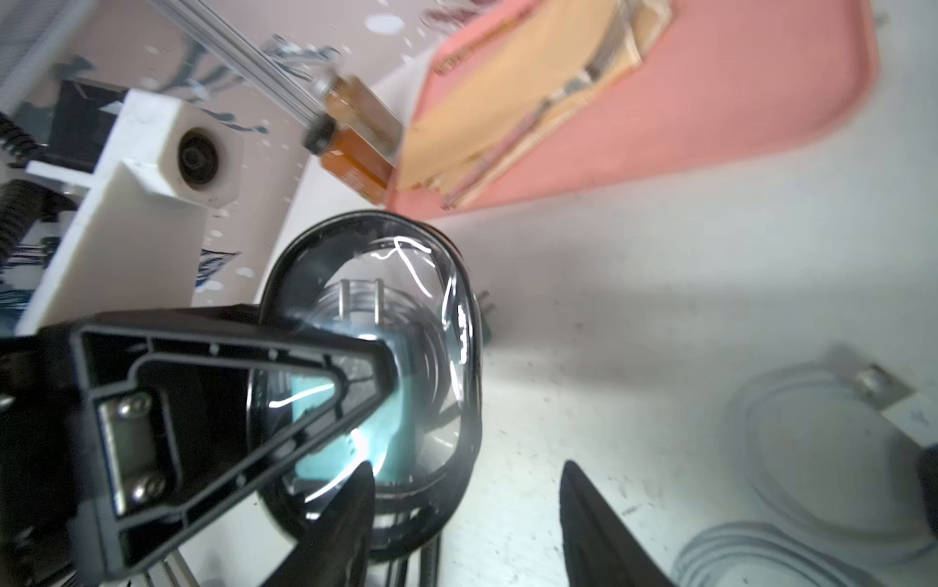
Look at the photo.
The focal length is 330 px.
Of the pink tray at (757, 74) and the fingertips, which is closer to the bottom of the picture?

The fingertips are nearer the bottom of the picture than the pink tray at (757, 74).

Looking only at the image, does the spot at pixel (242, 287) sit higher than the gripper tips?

Yes.

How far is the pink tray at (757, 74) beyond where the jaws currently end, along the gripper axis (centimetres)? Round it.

Still 17 cm.

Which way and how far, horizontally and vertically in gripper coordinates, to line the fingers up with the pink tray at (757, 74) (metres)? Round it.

Go 0.18 m right and 0.11 m up.

